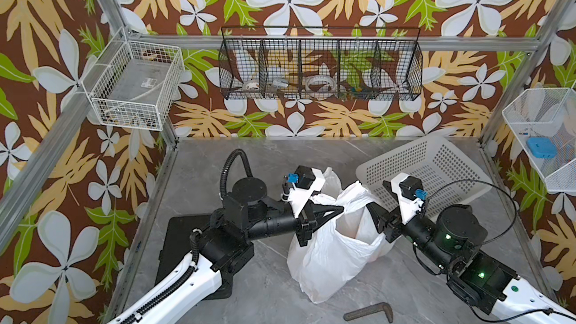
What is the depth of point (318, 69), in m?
1.013
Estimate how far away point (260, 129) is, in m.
1.248
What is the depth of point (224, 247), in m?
0.537
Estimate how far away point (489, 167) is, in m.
1.187
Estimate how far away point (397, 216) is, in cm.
61.4
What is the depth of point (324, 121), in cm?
122.6
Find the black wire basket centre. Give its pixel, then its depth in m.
(278, 62), 1.008 m
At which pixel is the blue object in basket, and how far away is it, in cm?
(541, 147), 84.1 cm
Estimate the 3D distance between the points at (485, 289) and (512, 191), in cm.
74.0
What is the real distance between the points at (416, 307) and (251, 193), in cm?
58.2
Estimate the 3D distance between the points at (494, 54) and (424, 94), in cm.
23.2
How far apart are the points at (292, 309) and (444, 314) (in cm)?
39.3
